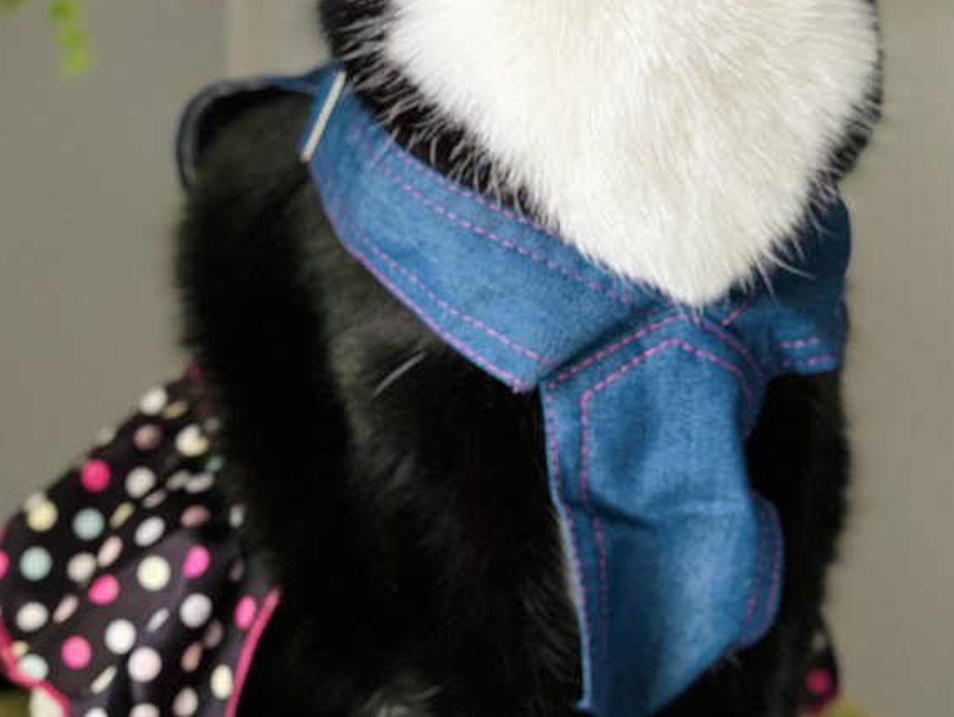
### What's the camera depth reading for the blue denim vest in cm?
About 39.3 cm

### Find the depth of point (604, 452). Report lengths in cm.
About 39.4 cm

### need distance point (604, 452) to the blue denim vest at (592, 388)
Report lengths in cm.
About 1.2 cm

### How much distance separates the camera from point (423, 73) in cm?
About 40.6 cm

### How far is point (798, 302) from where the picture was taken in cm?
About 40.9 cm

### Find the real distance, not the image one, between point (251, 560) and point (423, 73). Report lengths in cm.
About 10.2 cm

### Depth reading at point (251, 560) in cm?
About 43.3 cm

